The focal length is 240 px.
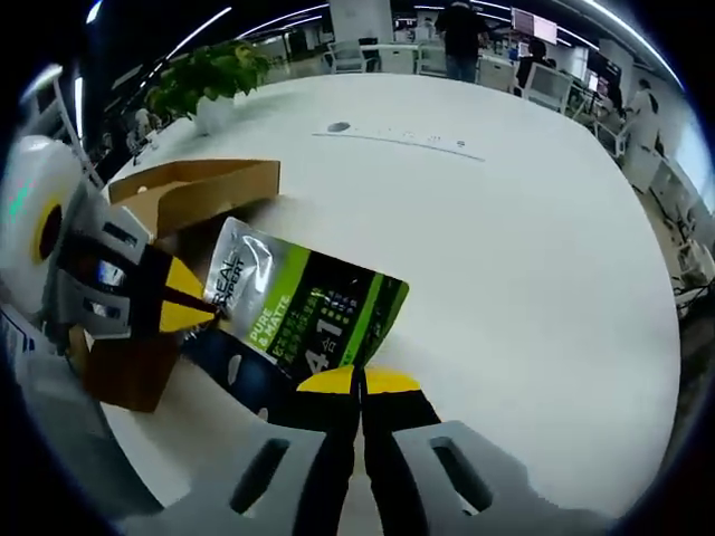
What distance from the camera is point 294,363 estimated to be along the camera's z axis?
0.446 feet

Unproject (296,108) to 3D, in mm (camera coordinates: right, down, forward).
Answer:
(-158, -397, 493)

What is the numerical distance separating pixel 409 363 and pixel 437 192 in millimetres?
185

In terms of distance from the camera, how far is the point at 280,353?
14.0 centimetres

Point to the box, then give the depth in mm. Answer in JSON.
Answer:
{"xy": [196, 195], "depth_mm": 148}

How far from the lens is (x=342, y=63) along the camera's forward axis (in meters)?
2.283

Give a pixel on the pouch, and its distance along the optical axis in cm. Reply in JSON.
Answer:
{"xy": [296, 317], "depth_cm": 14.5}

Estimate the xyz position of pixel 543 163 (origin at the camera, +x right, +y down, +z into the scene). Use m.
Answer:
(0.308, -0.167, 0.275)

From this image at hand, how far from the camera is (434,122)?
360 millimetres

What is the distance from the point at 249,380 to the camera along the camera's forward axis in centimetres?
13.6

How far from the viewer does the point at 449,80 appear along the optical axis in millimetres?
589

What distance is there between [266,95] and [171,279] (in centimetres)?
90.9

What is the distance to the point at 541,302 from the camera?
0.159 metres

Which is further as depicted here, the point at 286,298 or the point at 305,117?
the point at 305,117

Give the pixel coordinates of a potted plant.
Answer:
[211, 79]

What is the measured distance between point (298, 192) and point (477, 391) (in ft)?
0.901

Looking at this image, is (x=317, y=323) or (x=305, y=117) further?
(x=305, y=117)

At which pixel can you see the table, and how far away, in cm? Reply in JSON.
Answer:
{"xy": [525, 246], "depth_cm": 19.2}

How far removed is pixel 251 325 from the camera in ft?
0.495

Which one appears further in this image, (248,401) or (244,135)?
(244,135)

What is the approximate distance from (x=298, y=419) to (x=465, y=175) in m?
0.298
